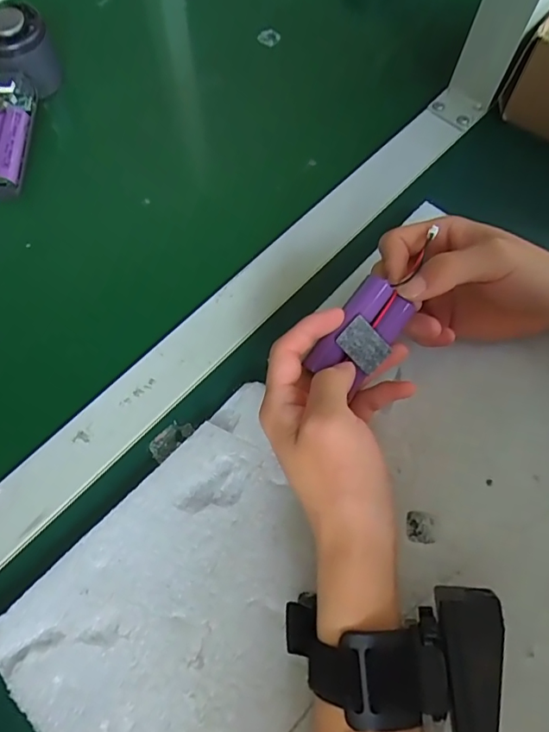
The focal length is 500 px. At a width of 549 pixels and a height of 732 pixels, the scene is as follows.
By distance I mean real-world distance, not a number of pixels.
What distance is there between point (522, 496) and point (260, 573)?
0.161 meters

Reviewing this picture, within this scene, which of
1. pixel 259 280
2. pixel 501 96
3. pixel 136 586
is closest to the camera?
pixel 136 586

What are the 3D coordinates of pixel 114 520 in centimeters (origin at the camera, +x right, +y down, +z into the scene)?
(-9.2, 8.9, 28.4)

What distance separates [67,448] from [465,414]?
0.252 meters

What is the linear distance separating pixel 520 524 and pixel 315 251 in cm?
23.0

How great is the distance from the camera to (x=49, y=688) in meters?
0.253

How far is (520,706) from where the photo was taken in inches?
10.25

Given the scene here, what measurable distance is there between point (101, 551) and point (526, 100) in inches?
17.53

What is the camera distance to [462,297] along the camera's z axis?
296 millimetres

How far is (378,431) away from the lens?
31.3 centimetres

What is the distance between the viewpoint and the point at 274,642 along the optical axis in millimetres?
267

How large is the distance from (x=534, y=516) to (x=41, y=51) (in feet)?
1.683

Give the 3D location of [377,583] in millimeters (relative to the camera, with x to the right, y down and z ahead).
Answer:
(45, 96, 223)

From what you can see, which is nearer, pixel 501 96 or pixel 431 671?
pixel 431 671

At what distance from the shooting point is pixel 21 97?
1.290 feet

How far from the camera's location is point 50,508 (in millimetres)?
296

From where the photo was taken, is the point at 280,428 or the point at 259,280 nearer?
the point at 280,428

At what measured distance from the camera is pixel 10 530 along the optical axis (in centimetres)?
29.0

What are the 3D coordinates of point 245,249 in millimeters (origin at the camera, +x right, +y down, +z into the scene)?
(-75, -300, 1261)

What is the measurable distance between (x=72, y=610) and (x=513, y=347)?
12.14 inches

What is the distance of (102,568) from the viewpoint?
0.895 ft

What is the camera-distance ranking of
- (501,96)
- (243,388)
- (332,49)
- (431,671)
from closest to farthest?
(431,671), (243,388), (501,96), (332,49)

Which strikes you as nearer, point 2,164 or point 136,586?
point 136,586
